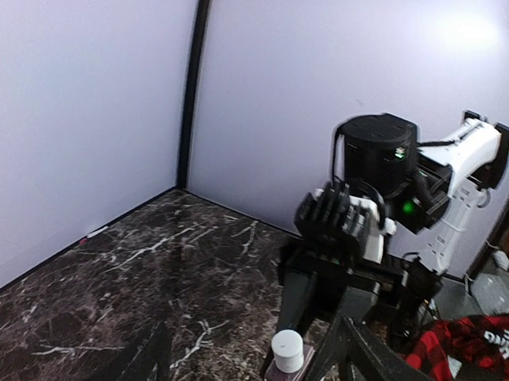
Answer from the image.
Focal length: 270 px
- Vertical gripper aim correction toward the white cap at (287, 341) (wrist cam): down
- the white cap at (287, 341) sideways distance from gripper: right: 1.7 centimetres
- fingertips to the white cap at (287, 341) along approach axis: 1.9 centimetres
